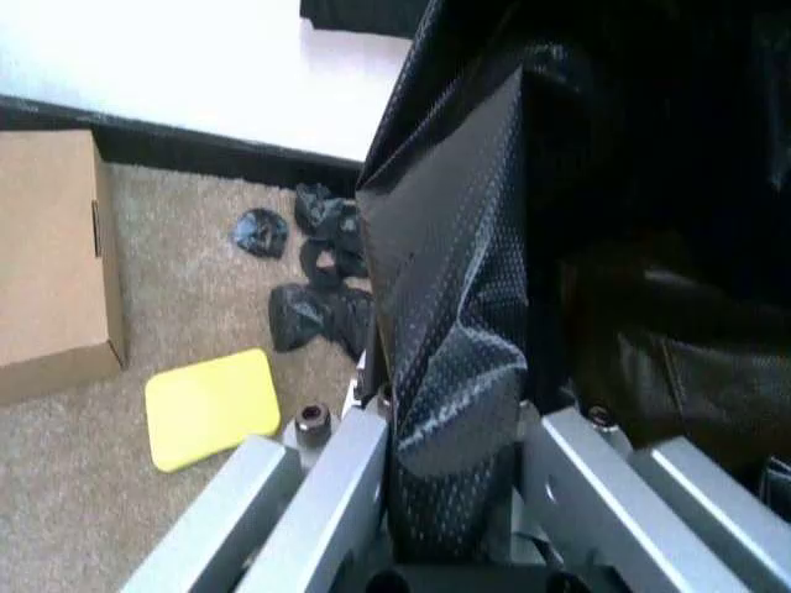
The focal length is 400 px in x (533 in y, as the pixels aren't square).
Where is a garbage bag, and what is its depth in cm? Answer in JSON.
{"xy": [262, 229], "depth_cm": 49.4}
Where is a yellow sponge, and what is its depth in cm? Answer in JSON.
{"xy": [204, 407], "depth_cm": 37.5}
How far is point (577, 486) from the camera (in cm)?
7.3
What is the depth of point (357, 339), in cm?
47.6
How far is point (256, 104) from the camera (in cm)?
44.2
